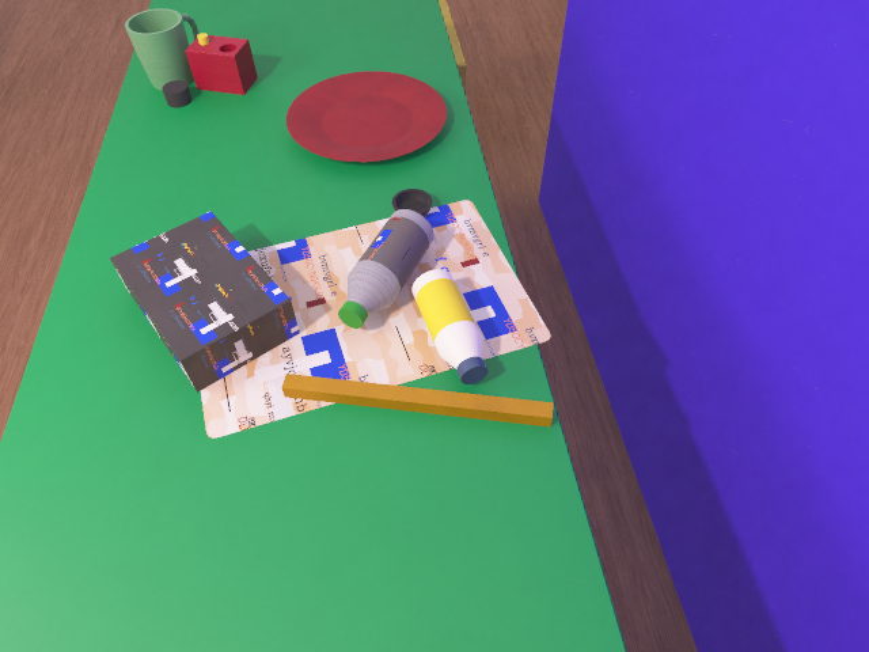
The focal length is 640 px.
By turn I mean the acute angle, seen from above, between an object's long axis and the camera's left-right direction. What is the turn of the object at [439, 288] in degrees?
71°.
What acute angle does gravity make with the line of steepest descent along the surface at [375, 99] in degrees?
88°.
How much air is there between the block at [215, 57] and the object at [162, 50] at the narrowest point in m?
0.011 meters.
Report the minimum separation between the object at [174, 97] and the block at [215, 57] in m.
0.020 meters.
